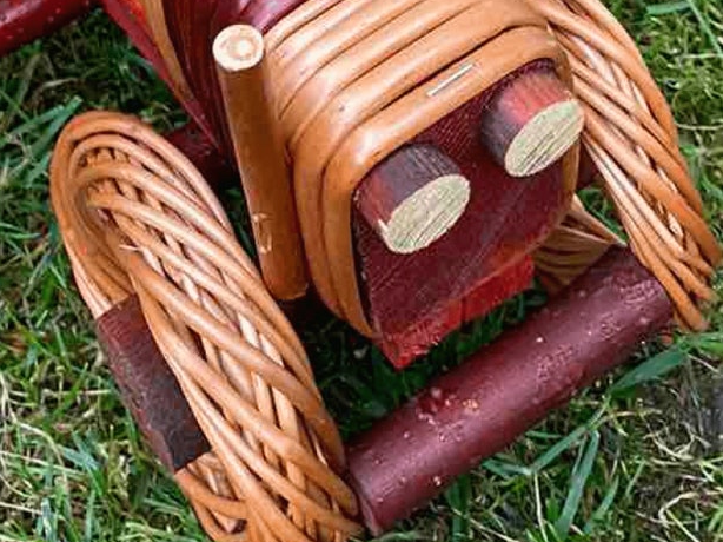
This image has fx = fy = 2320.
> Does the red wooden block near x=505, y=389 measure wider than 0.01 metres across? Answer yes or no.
yes
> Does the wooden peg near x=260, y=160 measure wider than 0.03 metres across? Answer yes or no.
no
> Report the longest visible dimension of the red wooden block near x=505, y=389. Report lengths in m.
approximately 0.134 metres
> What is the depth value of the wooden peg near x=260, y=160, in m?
approximately 0.771 metres
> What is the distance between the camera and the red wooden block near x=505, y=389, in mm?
approximately 845 millimetres
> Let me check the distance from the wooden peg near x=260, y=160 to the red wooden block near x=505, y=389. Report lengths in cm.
approximately 14.7 centimetres
